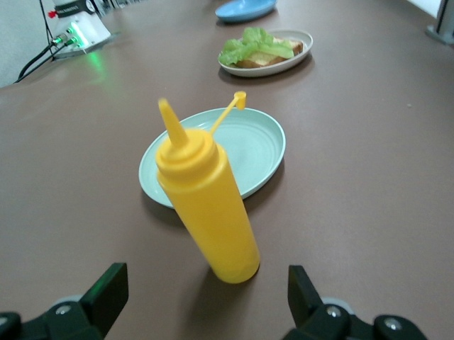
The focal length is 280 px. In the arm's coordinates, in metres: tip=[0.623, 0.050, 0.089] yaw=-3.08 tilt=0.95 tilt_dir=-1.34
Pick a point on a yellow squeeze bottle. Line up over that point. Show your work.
Yellow squeeze bottle: at (196, 178)
Going straight down, the gripper lands at: (241, 321)
Offset right in the picture ≈ 0.005 m (measured parallel to the ground, though from here the point appears left of the landing spot)
Offset up in the picture ≈ 0.031 m
Picture right, in the arm's axes = (cos(yaw), sin(yaw)) = (cos(-3.08), sin(-3.08)) = (-0.998, -0.062)
Picture up, in the arm's axes = (-sin(yaw), cos(yaw)) = (0.062, -0.998)
Move = offset right · picture right + offset up · picture up = 0.005 · (-0.998, -0.062) + 0.031 · (0.062, -0.998) = (-0.003, -0.031) m
Goal = tip + move = (0.623, 0.050) + (-0.003, -0.031) = (0.620, 0.019) m
Distance to move = √((-0.003)² + (-0.031)²) = 0.031 m
Lined up before moving (within 0.02 m)? 0.031 ≥ 0.02, so no
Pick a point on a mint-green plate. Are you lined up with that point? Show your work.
Mint-green plate: at (251, 136)
Going straight down, the gripper lands at: (241, 321)
Offset right in the picture ≈ 0.029 m
Offset up in the picture ≈ 0.241 m
Picture right, in the arm's axes = (cos(yaw), sin(yaw)) = (cos(-3.08), sin(-3.08)) = (-0.998, -0.062)
Picture up, in the arm's axes = (-sin(yaw), cos(yaw)) = (0.062, -0.998)
Move = offset right · picture right + offset up · picture up = 0.029 · (-0.998, -0.062) + 0.241 · (0.062, -0.998) = (-0.014, -0.242) m
Goal = tip + move = (0.623, 0.050) + (-0.014, -0.242) = (0.609, -0.192) m
Distance to move = √((-0.014)² + (-0.242)²) = 0.242 m
Lined up (within 0.02 m)? 0.242 ≥ 0.02, so no
